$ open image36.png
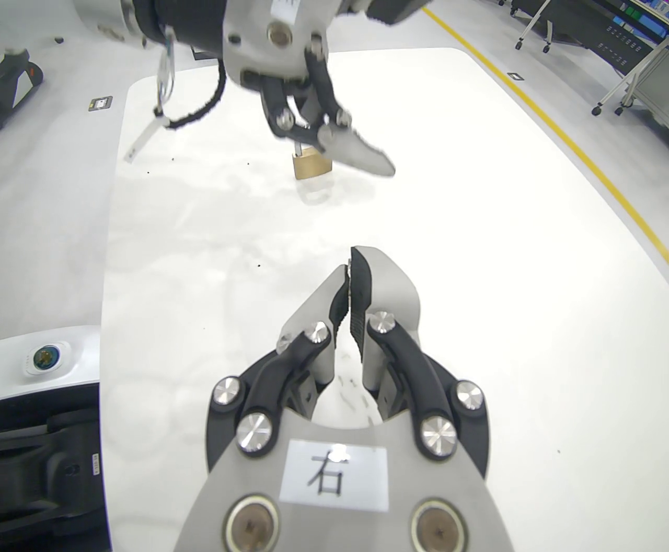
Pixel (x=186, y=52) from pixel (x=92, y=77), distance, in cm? That's roughly 65.1cm.
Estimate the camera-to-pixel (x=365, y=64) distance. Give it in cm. It's roughly 41.1cm from the lens.
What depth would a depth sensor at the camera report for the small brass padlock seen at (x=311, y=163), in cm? About 27.8cm from the camera.
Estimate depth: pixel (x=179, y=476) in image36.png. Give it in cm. Close to 16.5cm.
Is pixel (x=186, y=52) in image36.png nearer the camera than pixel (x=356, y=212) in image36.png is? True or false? false
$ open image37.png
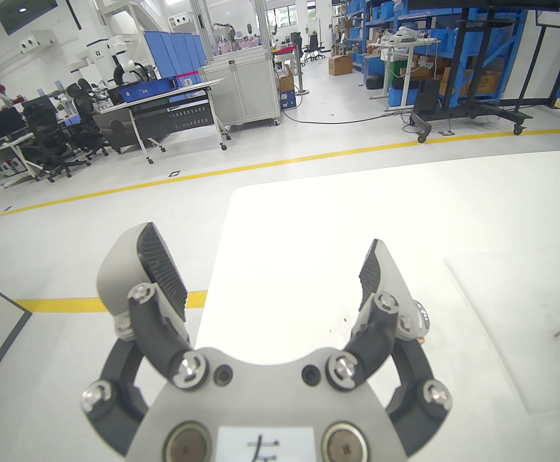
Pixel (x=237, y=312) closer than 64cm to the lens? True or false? true
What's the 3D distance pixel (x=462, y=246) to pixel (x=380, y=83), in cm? It comes to 429.2cm.
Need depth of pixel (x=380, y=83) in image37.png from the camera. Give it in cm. I'd say 340.6cm.
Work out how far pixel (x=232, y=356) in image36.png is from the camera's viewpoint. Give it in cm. Depth: 20.3cm.
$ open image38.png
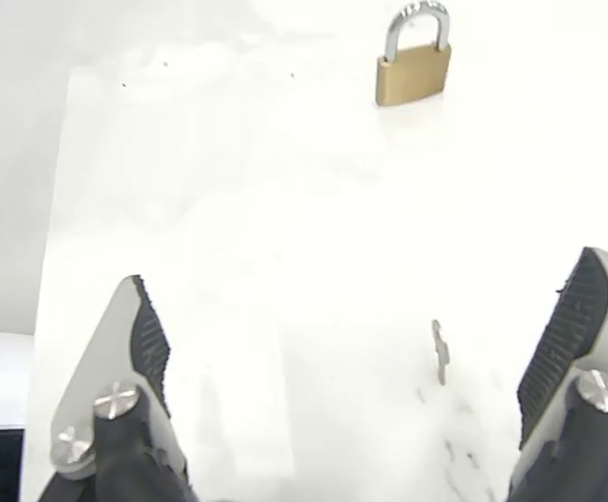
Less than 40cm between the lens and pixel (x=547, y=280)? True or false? true
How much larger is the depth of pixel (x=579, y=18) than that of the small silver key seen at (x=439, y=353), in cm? Pixel (x=579, y=18) is farther by 10.2cm.
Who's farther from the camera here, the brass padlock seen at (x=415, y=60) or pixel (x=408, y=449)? The brass padlock seen at (x=415, y=60), it's more distant.
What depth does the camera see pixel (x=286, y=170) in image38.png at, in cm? 25.8cm.
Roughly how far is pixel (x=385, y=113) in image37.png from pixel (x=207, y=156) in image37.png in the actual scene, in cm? It comes to 225.3cm.
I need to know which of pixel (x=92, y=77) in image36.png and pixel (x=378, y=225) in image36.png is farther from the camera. It's pixel (x=92, y=77) in image36.png.
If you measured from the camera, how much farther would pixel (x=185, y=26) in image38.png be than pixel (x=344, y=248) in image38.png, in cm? 10.6cm.
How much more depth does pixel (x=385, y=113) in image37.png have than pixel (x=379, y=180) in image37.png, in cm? By about 205.7cm.
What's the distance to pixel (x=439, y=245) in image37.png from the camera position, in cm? Around 32.2cm.
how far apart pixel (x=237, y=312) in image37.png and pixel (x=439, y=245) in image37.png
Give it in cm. My estimate is 33.2cm.
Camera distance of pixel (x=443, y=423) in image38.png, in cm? Somewhere near 18.2cm.
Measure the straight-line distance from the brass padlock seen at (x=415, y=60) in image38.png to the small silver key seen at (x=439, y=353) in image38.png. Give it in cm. approx 16.6cm
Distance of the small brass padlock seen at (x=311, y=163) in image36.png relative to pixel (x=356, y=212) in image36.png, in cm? Around 7.5cm, point to point.
